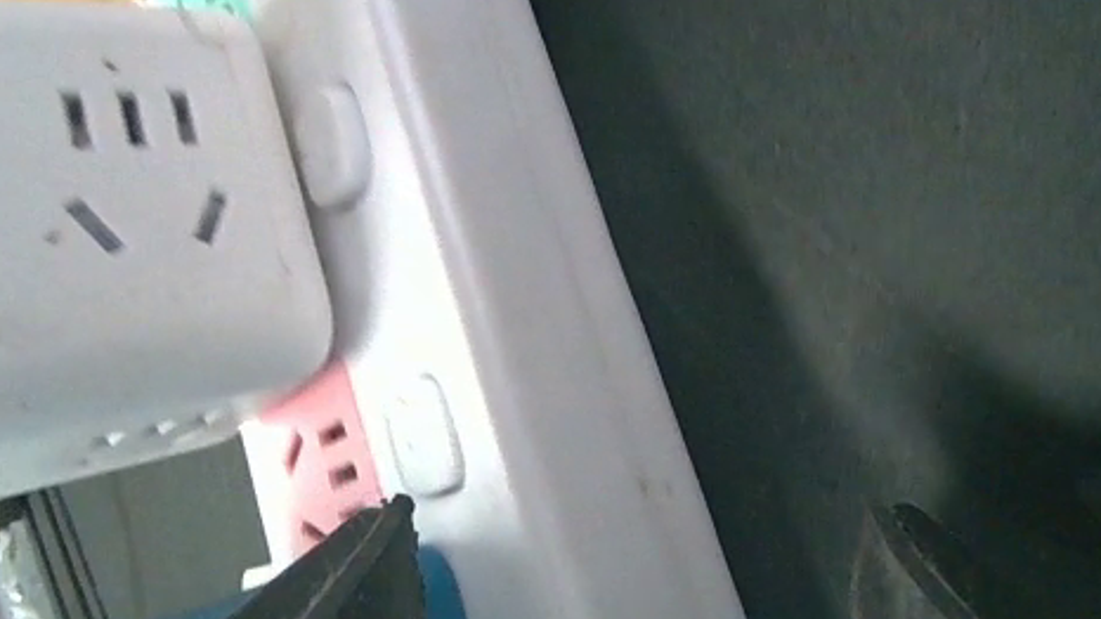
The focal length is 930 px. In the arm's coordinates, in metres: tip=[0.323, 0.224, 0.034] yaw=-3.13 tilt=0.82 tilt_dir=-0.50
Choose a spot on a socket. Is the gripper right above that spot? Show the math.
Socket: pixel (551, 372)
Spot straight below the gripper: (638, 554)
Error right in the picture ≈ -0.010 m
Error up in the picture ≈ 0.019 m
Picture right, in the arm's axes = (cos(yaw), sin(yaw)) = (cos(-3.13), sin(-3.13)) = (-1.000, -0.012)
Picture up, in the arm's axes = (-sin(yaw), cos(yaw)) = (0.012, -1.000)
Move = error right × picture right + error up × picture up = -0.010 × (-1.000, -0.012) + 0.019 × (0.012, -1.000) = (0.010, -0.019) m
Target = tip + move = (0.323, 0.224) + (0.010, -0.019) = (0.333, 0.205) m
Distance to move = √(0.010² + (-0.019)²) = 0.021 m
Lined up (within 0.02 m)? 0.021 ≥ 0.02, so no
